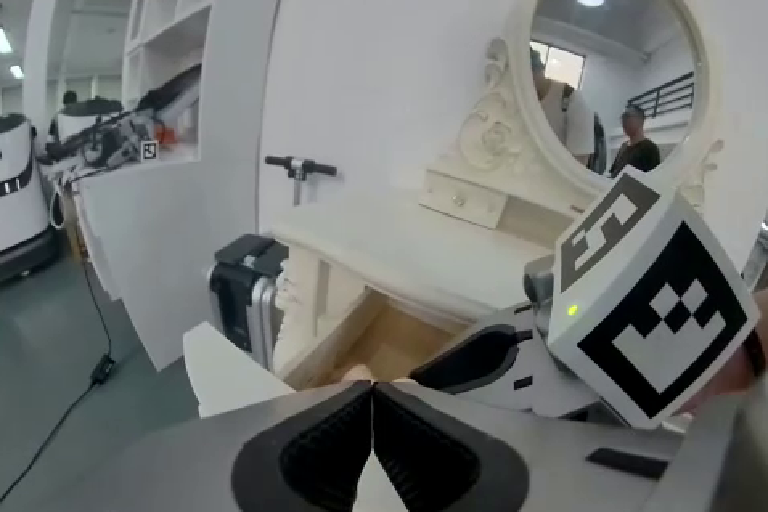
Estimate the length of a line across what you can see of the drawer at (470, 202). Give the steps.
True size ~ 16.4 cm
Opposite edges: (425, 187), (501, 212)
Size in pixels = sqrt((501 - 425)**2 + (212 - 187)**2) = 80 px
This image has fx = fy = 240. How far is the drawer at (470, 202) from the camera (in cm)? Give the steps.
Depth = focal length * true size / size in pixels = 240 * 16.4 / 80 = 49.2 cm
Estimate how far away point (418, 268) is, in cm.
26.3
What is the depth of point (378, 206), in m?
0.45
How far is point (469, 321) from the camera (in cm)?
22.4
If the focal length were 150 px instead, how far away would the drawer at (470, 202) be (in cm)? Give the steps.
Depth = focal length * true size / size in pixels = 150 * 16.4 / 80 = 30.8 cm
